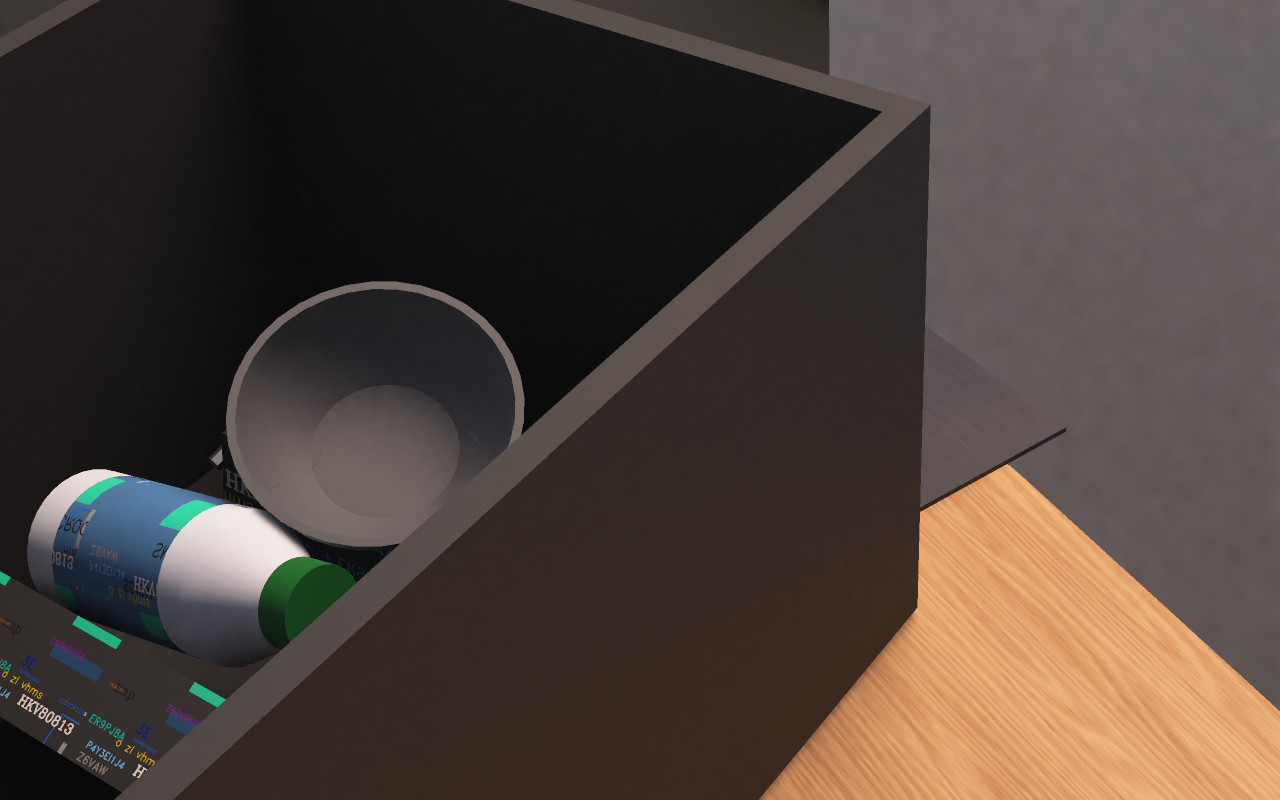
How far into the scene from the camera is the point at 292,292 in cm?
84.8

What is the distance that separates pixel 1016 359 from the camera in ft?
4.567

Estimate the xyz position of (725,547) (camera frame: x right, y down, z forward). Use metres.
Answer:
(0.026, 0.044, 0.603)

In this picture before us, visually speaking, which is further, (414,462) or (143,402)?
(143,402)

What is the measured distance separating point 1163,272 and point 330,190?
0.586 m

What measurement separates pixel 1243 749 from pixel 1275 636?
56.7 centimetres

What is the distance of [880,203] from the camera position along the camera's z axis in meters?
0.612

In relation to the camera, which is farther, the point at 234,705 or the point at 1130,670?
the point at 1130,670

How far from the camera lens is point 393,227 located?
2.636ft

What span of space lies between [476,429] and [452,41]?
0.474ft

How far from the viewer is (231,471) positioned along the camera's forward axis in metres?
0.785

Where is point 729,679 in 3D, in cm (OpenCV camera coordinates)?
(2.9, 8.9, 63.8)

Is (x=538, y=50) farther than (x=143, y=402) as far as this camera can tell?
No

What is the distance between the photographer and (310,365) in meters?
0.683

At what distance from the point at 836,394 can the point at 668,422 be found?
0.101 meters

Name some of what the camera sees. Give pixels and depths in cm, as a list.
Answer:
- bowl (371,411): 68.8 cm

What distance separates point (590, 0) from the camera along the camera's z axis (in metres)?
2.547

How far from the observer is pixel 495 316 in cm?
79.6
